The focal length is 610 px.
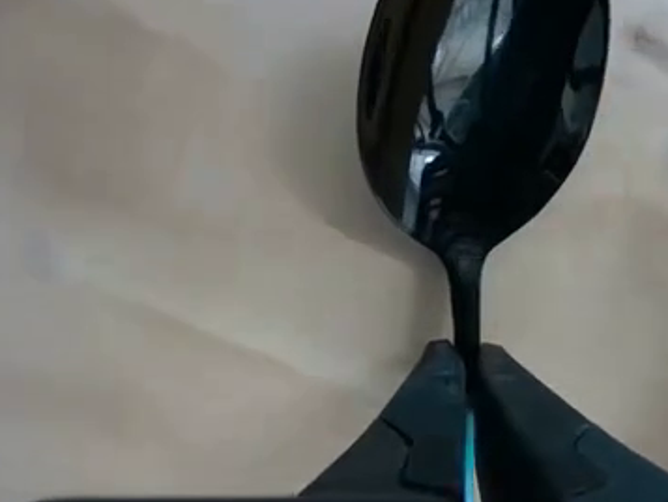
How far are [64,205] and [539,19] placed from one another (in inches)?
3.11

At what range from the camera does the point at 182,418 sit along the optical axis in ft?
0.392

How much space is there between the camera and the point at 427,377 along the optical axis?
0.089 meters

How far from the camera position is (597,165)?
95 mm

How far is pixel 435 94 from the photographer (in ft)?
0.278

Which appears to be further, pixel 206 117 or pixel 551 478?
pixel 206 117

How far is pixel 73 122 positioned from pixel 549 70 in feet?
0.236

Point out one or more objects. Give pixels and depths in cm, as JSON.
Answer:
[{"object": "spoon", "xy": [481, 68], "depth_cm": 8.3}]

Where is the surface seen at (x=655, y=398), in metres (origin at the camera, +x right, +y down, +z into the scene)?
(0.063, 0.029, 0.110)

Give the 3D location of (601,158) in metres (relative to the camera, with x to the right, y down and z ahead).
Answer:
(0.044, -0.015, 0.094)

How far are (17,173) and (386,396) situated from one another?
7.3 centimetres

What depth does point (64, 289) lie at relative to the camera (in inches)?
4.36

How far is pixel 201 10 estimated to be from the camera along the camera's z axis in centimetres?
9.2

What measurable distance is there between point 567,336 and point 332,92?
0.060 meters

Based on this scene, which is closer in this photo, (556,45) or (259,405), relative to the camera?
(556,45)

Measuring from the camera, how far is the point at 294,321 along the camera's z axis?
110mm

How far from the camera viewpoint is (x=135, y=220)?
0.344 feet

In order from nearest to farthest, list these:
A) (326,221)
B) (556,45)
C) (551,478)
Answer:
(551,478) → (556,45) → (326,221)
